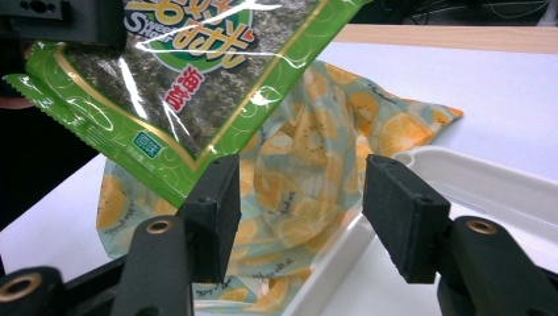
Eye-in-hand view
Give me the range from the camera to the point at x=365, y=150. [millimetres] ~263 millimeters
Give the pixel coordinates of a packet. x=191, y=86
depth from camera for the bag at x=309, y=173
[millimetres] ~204 millimeters
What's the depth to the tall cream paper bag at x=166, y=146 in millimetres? tall cream paper bag not visible
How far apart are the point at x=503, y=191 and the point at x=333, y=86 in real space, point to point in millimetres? ~140 millimeters
